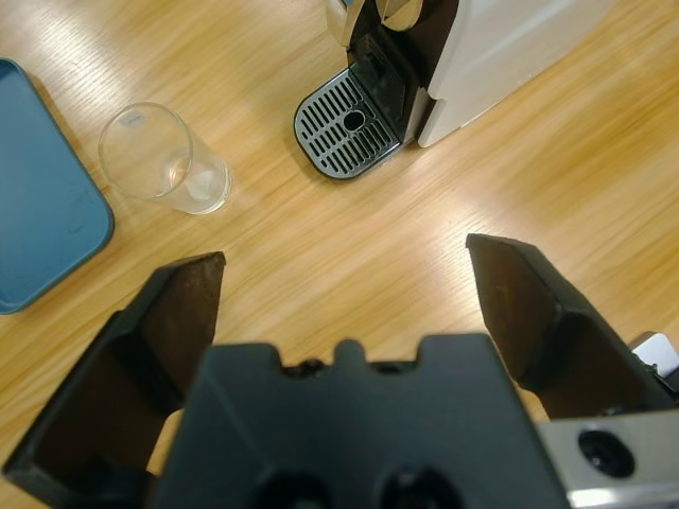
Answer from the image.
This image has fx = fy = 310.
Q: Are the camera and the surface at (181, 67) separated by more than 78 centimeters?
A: No
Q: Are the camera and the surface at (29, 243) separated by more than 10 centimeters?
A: Yes
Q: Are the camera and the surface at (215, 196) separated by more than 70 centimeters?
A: No
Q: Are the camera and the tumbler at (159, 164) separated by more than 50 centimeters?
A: No
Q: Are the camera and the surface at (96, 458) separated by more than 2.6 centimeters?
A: Yes
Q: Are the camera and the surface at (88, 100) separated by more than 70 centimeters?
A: No
